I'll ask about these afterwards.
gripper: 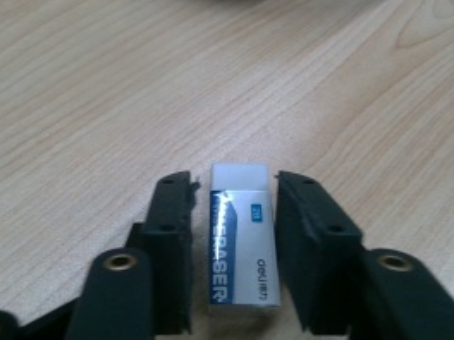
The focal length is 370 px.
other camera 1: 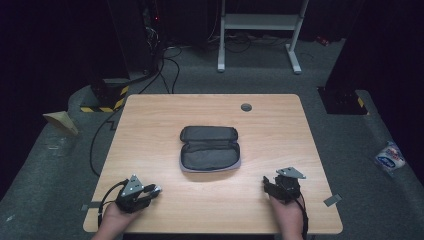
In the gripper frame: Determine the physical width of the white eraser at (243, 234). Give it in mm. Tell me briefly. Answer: That'd be about 15 millimeters.
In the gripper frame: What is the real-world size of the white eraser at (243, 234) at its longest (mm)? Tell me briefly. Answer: 37 millimeters.
